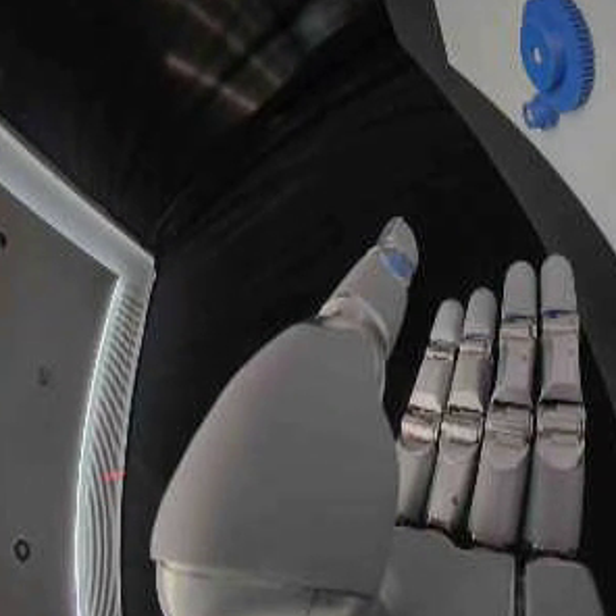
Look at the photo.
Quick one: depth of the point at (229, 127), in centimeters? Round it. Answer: ~123 centimeters
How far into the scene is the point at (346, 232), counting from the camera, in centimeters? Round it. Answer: ~86 centimeters
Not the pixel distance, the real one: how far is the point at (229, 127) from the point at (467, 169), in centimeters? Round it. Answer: ~103 centimeters
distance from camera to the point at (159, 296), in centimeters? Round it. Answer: ~145 centimeters
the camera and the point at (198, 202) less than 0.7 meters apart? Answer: No
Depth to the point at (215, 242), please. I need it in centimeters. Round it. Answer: ~128 centimeters
